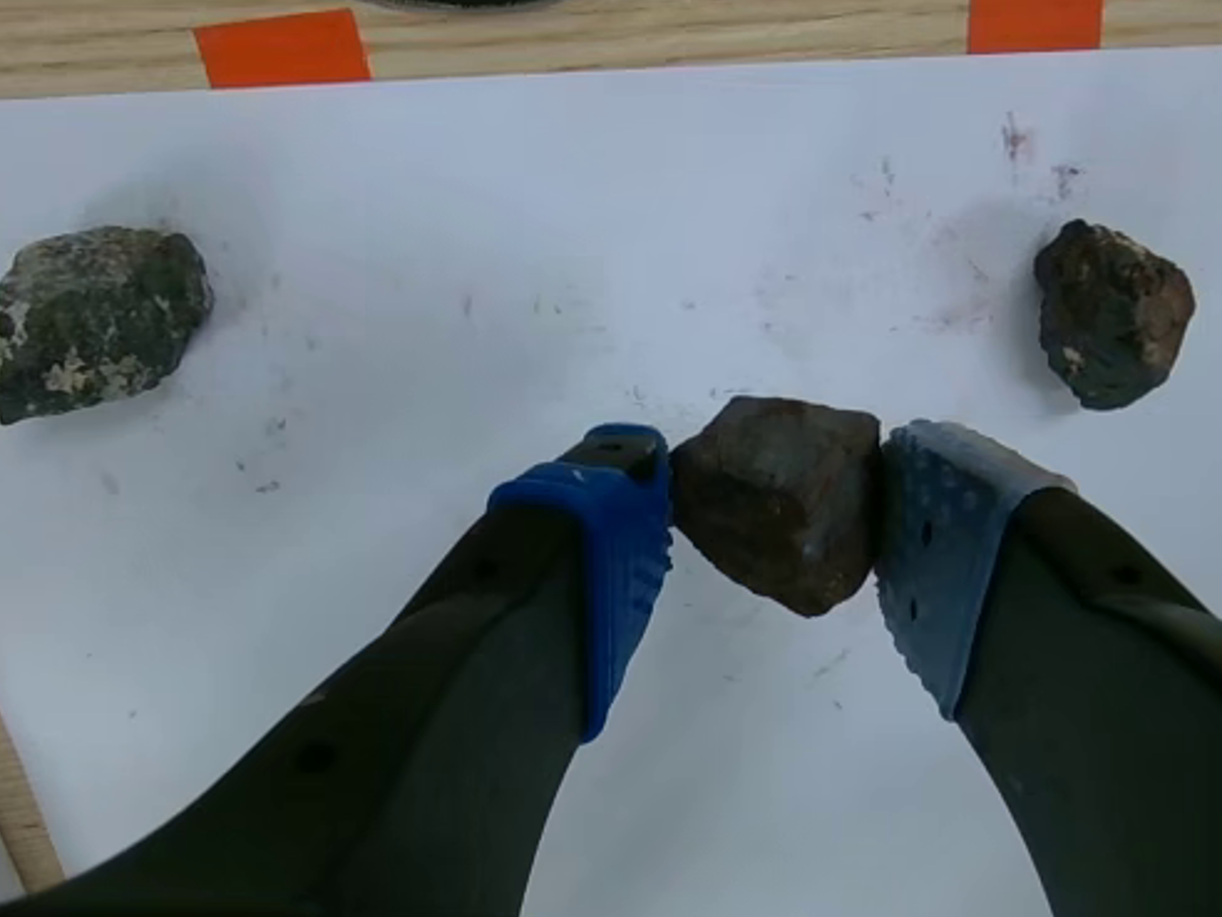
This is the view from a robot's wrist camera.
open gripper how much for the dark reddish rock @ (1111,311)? 2.2 cm wide.
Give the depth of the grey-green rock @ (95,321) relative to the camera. Approximately 11.4 cm.
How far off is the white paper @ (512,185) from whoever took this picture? 13.4 cm or so.
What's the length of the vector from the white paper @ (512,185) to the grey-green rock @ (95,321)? About 5.4 cm apart.
